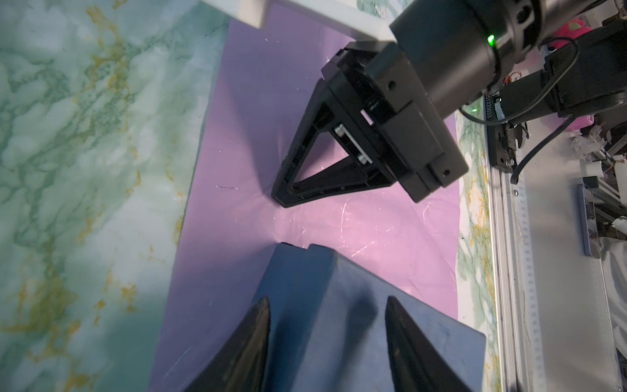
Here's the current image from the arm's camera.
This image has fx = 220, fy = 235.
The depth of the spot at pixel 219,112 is 14.6 centimetres.
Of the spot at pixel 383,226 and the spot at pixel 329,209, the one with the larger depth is the spot at pixel 383,226.
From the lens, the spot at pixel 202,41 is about 14.7 centimetres away.
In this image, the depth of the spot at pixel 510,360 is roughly 28.6 centimetres.
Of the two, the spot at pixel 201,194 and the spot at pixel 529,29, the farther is the spot at pixel 201,194.
